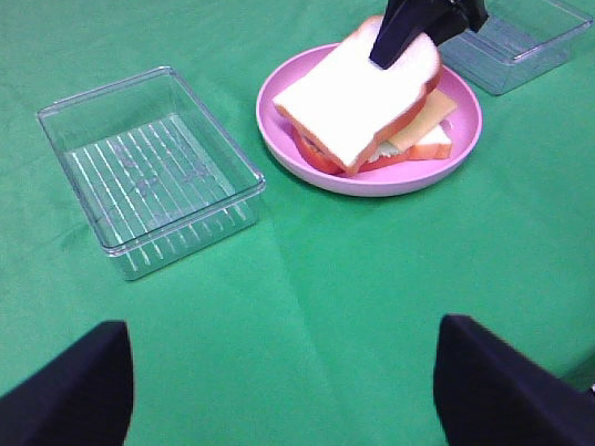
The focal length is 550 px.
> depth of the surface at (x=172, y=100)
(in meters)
approximately 0.545 meters
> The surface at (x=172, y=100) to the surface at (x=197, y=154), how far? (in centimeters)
approximately 7.1 centimeters
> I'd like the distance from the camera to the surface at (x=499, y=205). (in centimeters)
approximately 48.0 centimeters
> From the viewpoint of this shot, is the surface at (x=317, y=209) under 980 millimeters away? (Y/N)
Y
